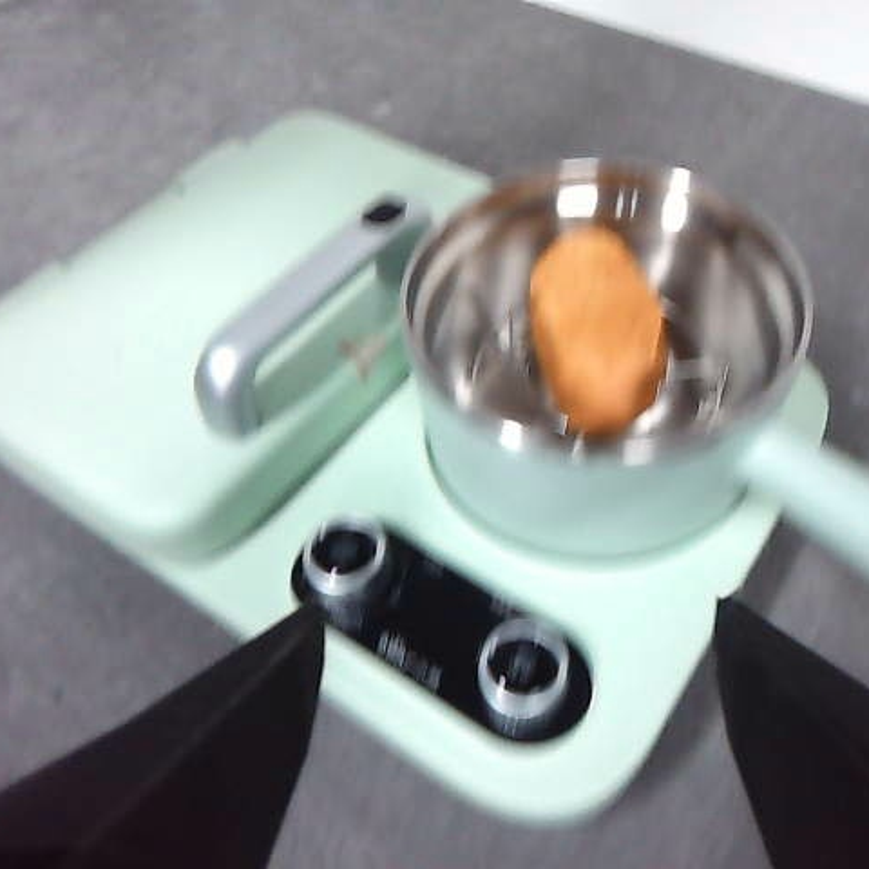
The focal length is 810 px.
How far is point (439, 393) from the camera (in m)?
0.294
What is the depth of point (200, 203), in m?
0.433
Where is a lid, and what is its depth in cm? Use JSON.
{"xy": [73, 381], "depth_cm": 36.2}
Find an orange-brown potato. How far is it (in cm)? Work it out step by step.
Location: (596, 312)
Endpoints: (535, 342), (663, 319)
Apparent size = sqrt((663 - 535)^2 + (342 - 319)^2) = 130 px
Physical size: about 5.1 cm
Depth = focal length * physical size / apparent size = 810 * 5.1 / 130 = 31.8 cm
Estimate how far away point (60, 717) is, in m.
0.364
